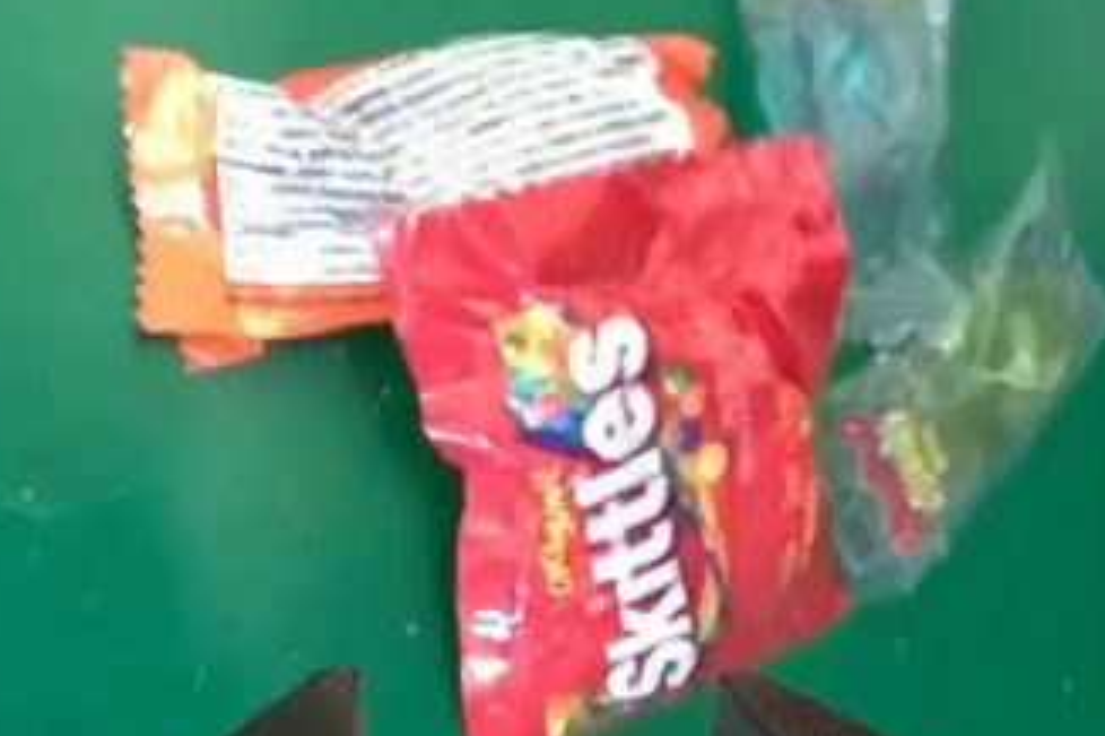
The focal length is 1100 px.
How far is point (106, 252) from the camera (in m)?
0.143
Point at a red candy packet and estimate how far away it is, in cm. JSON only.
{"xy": [618, 296], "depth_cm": 14.1}
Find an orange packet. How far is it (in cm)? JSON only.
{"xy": [279, 164], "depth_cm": 13.4}
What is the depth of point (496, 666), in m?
0.151
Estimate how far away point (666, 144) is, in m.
0.146
